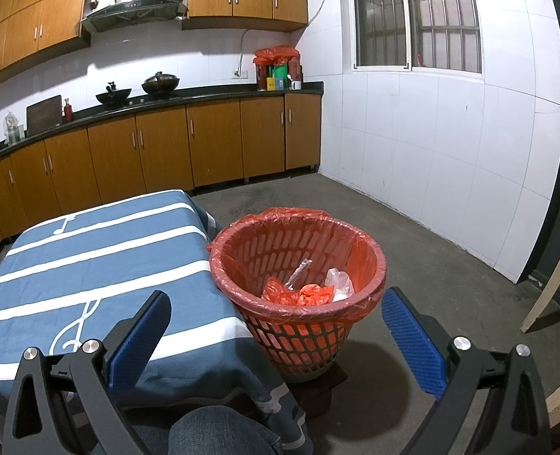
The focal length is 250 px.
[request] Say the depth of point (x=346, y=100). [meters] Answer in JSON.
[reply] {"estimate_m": 1.80}
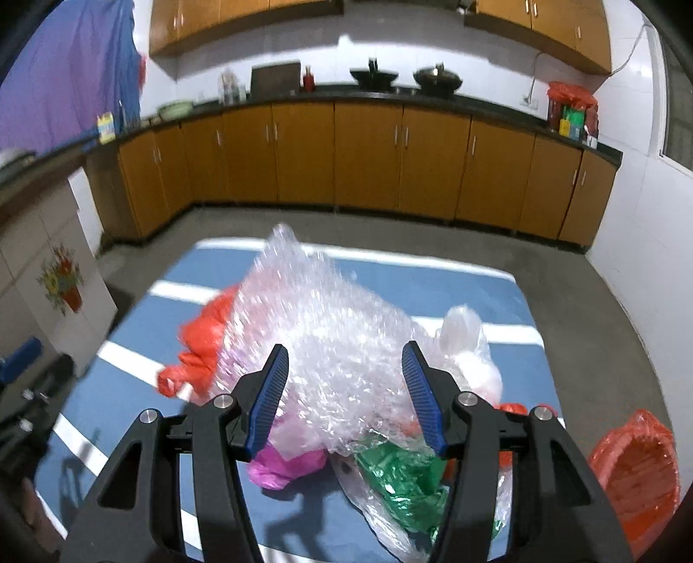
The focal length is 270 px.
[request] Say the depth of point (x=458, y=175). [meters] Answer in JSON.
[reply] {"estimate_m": 1.37}
